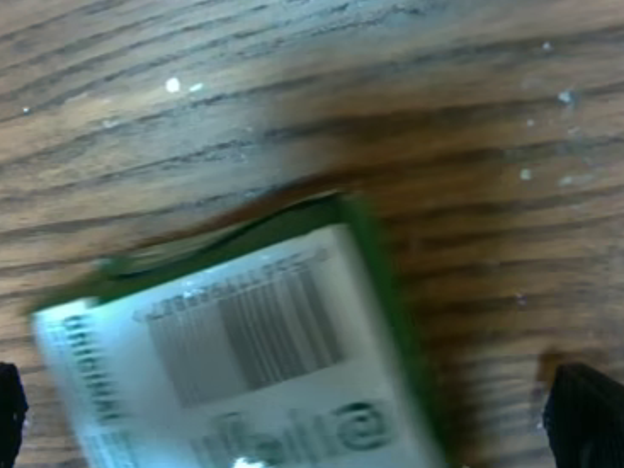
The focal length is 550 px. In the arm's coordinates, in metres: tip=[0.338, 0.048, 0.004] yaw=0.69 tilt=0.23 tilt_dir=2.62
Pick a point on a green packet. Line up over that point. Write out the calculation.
Green packet: pixel (247, 351)
Going straight down, the gripper lands at: (276, 397)
Gap right in the picture ≈ -0.004 m
Gap up in the picture ≈ 0.011 m
Picture right, in the arm's axes = (cos(yaw), sin(yaw)) = (cos(0.69), sin(0.69)) = (0.771, 0.637)
Picture up, in the arm's axes = (-sin(yaw), cos(yaw)) = (-0.637, 0.771)
Move = gap right × picture right + gap up × picture up = -0.004 × (0.771, 0.637) + 0.011 × (-0.637, 0.771) = (-0.010, 0.006) m
New position = tip + move = (0.338, 0.048) + (-0.010, 0.006) = (0.328, 0.054) m
Distance to move = √((-0.010)² + 0.006²) = 0.012 m
Lined up before the move (within 0.02 m)? 0.012 < 0.02, so yes
